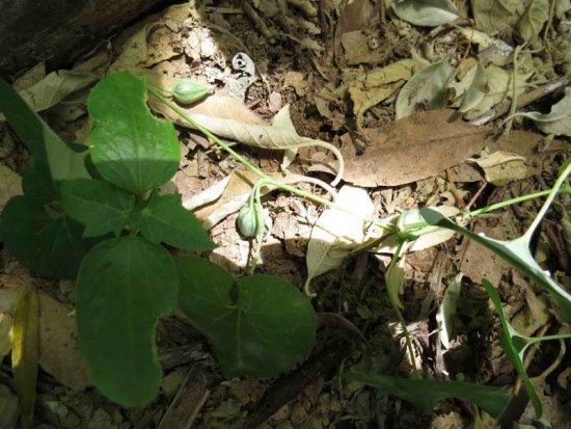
* **real length of the green elongated leaf at pixel (x=124, y=316):** 60 mm.
* **grip width for the decaying leaf fragment at pixel (x=414, y=150):** 28 mm.
* **the vine stem at pixel (x=257, y=169) aperture needed:** 2 mm.
* **the green elongated leaf at pixel (x=124, y=316) vs the dark bark piece at pixel (x=305, y=373) closest:** The green elongated leaf.
